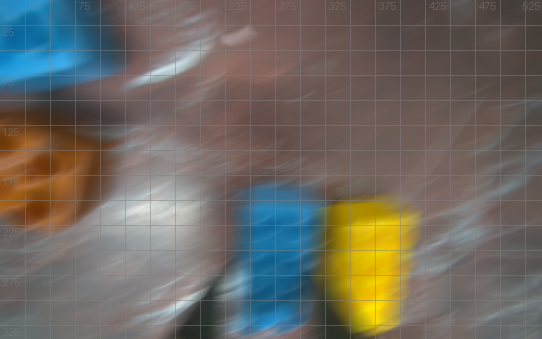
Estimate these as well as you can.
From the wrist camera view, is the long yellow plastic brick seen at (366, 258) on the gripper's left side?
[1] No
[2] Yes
[1]
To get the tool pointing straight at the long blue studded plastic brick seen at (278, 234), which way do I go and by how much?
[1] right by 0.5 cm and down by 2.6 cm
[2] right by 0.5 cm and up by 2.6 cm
[2]
